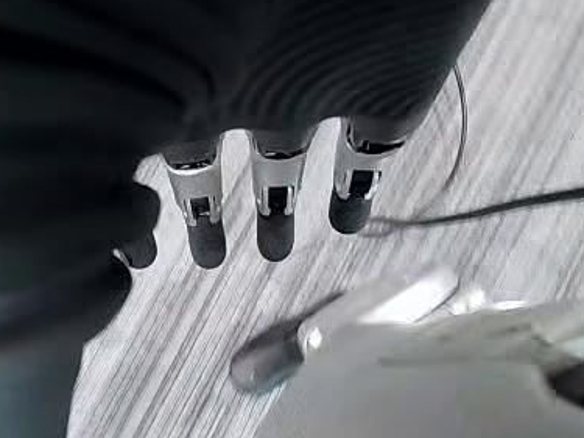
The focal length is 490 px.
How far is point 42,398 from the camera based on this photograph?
59 mm

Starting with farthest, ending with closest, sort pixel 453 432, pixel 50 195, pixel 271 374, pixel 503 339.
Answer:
pixel 271 374
pixel 503 339
pixel 453 432
pixel 50 195

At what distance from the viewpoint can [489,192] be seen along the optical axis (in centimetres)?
64.0

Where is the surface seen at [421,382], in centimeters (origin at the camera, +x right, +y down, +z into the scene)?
(3.1, 3.9, 11.9)

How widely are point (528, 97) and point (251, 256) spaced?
39.1 cm

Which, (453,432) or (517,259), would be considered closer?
(453,432)

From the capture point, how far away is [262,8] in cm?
5.7

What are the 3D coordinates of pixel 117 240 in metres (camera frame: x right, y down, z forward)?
(-0.022, 0.003, 0.060)

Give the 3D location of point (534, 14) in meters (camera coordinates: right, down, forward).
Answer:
(0.291, -0.243, 0.681)

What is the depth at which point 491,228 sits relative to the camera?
629 millimetres

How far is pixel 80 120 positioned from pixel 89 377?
0.536 m

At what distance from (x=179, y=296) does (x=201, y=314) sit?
0.103ft

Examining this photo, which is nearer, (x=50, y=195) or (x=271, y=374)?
(x=50, y=195)

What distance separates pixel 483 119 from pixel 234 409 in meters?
0.456

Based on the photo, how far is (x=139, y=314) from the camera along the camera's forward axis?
1.721ft

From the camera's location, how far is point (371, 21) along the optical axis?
0.067 m

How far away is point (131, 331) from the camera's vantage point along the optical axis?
521 mm

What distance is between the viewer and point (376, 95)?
0.291 ft

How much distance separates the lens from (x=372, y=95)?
0.289 feet

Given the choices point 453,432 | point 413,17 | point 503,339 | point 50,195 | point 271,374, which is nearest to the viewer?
point 50,195

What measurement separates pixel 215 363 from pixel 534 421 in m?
0.476

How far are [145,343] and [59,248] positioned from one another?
50.9cm

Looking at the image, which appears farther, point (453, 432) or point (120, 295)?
point (453, 432)
